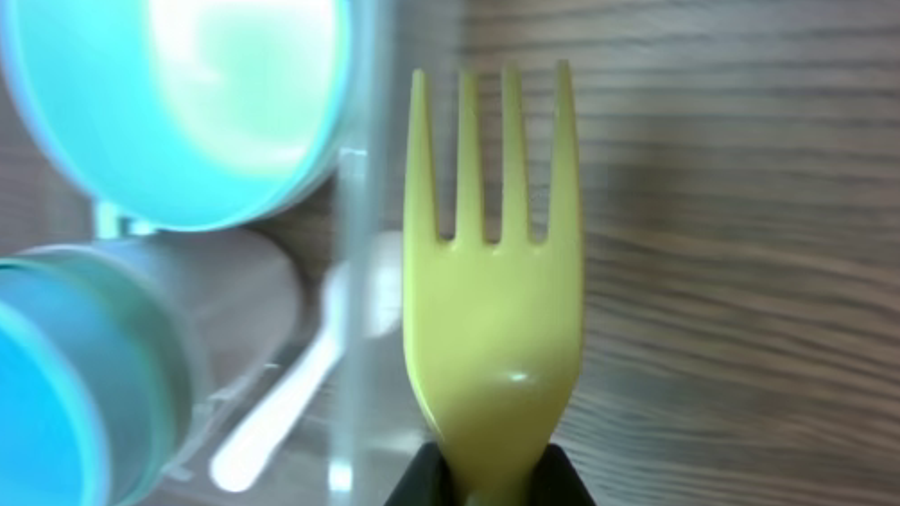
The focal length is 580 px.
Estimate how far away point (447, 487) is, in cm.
8.0
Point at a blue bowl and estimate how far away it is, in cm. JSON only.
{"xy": [173, 43], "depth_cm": 21.7}
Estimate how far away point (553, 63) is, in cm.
20.6
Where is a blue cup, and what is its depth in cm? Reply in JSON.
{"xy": [52, 368], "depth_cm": 13.2}
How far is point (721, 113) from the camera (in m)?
0.196
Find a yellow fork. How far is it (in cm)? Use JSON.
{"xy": [495, 295], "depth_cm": 8.5}
